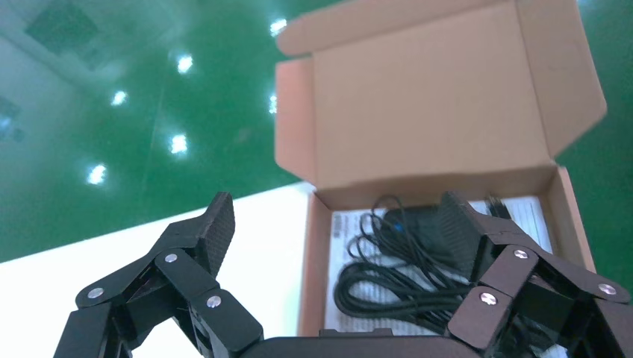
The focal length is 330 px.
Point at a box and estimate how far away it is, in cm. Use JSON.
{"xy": [440, 91], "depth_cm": 31.4}
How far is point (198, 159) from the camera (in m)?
0.51
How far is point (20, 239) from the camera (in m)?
0.59
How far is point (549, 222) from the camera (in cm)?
30.0
